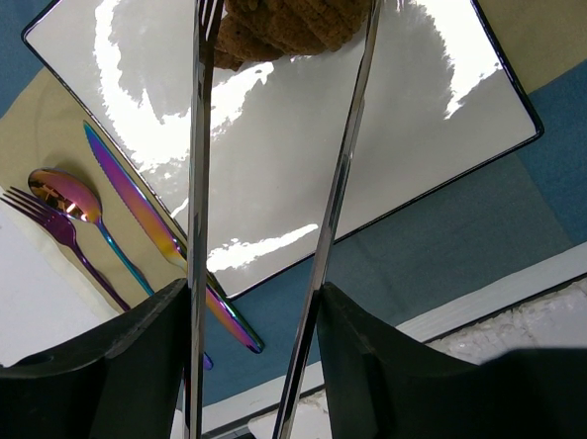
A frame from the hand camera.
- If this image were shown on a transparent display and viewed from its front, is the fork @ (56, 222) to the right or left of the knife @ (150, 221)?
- left
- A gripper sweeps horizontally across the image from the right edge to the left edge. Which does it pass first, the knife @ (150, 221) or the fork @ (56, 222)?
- the knife
